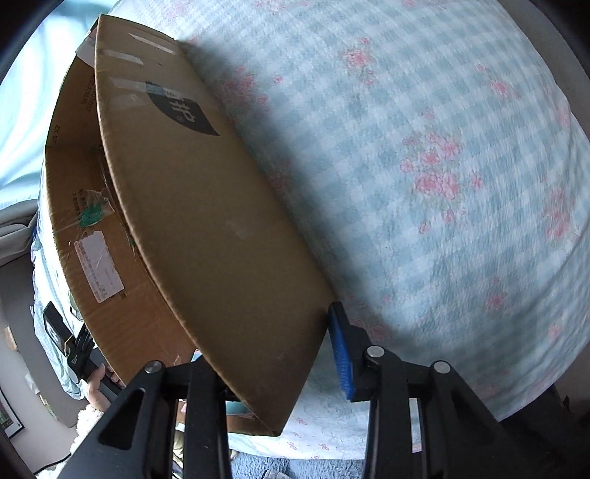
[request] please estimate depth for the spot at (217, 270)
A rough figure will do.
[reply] Seen from the camera, the spot at (217, 270) lies at a depth of 5 inches.
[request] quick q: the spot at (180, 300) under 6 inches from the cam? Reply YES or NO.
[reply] YES
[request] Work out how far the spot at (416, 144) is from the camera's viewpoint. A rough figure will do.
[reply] Seen from the camera, the spot at (416, 144) lies at a depth of 7 inches.
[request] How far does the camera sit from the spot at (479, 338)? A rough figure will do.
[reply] The spot at (479, 338) has a depth from the camera of 8 inches.
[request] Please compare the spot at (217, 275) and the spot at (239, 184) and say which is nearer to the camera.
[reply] Of the spot at (217, 275) and the spot at (239, 184), nearest the camera position is the spot at (217, 275).
